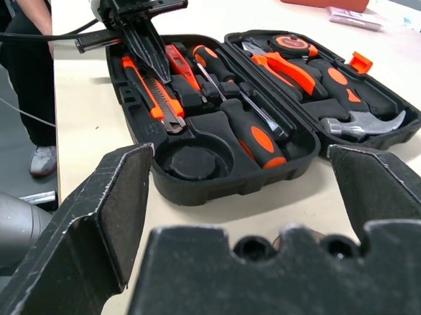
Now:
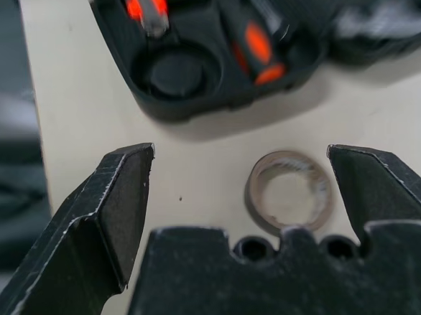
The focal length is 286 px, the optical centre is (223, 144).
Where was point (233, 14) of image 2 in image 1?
[238, 116]
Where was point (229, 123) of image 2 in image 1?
[241, 205]
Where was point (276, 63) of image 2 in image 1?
[280, 153]
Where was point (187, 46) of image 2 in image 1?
[202, 140]
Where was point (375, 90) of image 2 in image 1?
hidden
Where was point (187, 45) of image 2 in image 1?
[201, 139]
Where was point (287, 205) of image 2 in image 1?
hidden
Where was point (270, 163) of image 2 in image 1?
hidden
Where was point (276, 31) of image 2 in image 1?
[275, 129]
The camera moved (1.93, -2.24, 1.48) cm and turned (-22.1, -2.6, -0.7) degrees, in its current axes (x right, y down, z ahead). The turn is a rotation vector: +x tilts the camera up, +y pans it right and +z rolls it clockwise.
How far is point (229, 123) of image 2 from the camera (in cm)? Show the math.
Same point in image 1: (241, 205)
Lens distortion: small
Corrected for the turn = (241, 205) rotated by (22.1, 2.6, 0.7) degrees = (254, 94)
Parallax in y = 94 - 123 = -29 px
Pixels from centre = 94 - 144 = -50 px
Depth = (focal length * move down - pixels from centre * move ahead) / parallax = (286 * (-2.24) - (-50) * 1.48) / (-29) = (-640.64 - (-74)) / (-29) = -566.64 / (-29) = 19.5 cm
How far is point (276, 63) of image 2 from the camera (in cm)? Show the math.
Same point in image 1: (280, 153)
Lens distortion: small
Corrected for the turn = (280, 153) rotated by (22.1, 2.6, 0.7) degrees = (299, 39)
Parallax in y = 39 - 63 = -24 px
Pixels from centre = 39 - 144 = -105 px
Depth = (focal length * move down - pixels from centre * move ahead) / parallax = (286 * (-2.24) - (-105) * 1.48) / (-24) = (-640.64 - (-155.4)) / (-24) = -485.24 / (-24) = 20.2 cm
